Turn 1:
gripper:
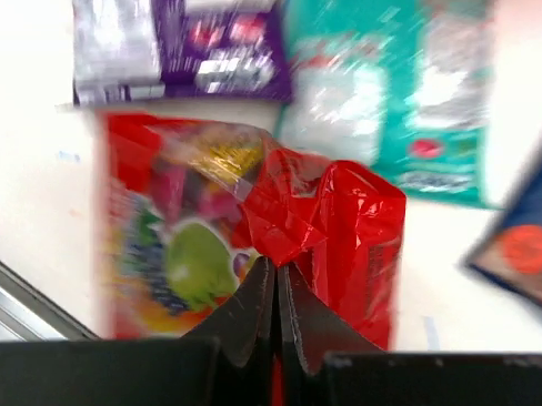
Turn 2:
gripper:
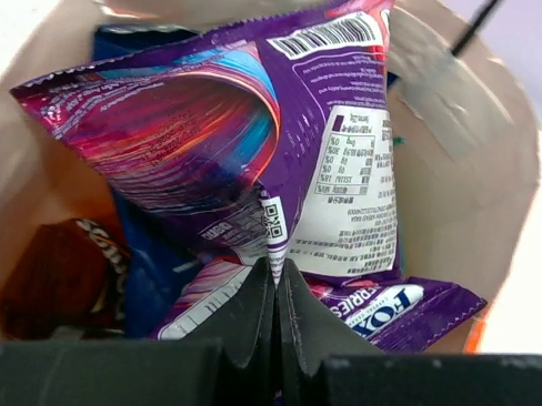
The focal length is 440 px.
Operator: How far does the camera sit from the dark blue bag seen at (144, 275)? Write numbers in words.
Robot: seven inches
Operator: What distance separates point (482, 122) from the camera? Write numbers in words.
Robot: seven inches
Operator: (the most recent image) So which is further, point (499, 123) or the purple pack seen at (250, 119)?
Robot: point (499, 123)
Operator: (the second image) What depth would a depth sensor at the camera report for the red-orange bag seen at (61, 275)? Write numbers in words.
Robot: eight inches
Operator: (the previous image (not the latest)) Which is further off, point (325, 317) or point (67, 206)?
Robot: point (67, 206)
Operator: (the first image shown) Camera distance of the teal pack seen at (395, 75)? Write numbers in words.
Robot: nine inches
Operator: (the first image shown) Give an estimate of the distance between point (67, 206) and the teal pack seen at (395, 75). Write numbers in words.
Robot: eight inches
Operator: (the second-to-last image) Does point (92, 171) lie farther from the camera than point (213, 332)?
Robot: yes
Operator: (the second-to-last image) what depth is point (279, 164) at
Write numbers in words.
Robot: seven inches
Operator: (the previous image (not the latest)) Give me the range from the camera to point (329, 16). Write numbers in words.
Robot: nine inches
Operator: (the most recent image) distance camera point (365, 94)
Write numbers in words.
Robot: five inches
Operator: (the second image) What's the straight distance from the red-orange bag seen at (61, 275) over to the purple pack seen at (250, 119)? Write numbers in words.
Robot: five inches
